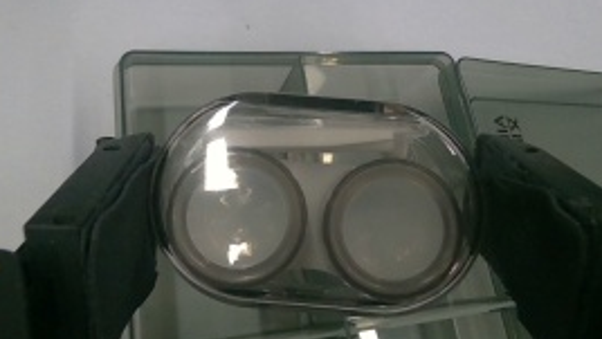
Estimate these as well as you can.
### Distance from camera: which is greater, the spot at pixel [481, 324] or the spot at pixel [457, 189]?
The spot at pixel [481, 324]

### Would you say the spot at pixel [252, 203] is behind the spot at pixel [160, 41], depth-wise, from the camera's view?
No

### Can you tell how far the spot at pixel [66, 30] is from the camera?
7.8 inches

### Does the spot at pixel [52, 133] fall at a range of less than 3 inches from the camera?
No

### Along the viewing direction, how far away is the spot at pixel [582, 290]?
2.8 inches

